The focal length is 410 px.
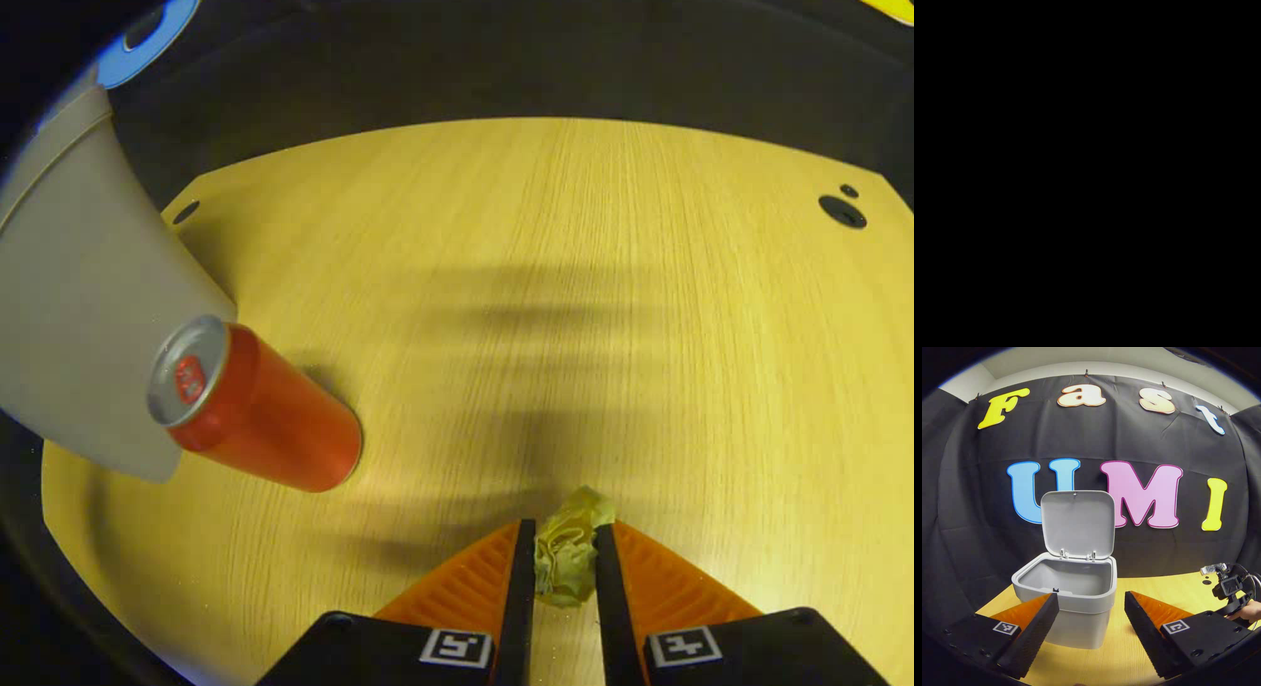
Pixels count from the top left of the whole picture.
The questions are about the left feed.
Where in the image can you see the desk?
[616, 316]

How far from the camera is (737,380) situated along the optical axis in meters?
0.19

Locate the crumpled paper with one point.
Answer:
[570, 542]

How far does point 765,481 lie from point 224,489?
34.8 cm

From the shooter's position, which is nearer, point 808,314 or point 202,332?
point 202,332

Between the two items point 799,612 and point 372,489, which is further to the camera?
point 372,489

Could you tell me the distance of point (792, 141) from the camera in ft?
0.96

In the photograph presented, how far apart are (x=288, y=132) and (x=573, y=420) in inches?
23.71

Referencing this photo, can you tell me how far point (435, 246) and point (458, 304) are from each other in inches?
2.79

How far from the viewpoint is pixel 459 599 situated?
0.09 meters

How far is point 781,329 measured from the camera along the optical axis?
195 mm

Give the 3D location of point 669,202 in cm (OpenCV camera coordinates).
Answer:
(16.7, -13.6, 27.9)

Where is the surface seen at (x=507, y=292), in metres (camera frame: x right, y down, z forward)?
(0.034, -0.038, 0.267)

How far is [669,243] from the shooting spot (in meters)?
0.26

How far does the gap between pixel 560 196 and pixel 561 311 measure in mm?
135

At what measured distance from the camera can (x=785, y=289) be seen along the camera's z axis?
0.21m

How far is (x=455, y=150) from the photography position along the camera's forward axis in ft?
1.29

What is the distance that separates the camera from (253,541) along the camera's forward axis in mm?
214

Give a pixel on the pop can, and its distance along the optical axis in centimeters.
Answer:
(260, 410), 15.8 centimeters

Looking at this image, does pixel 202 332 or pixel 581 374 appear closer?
pixel 202 332
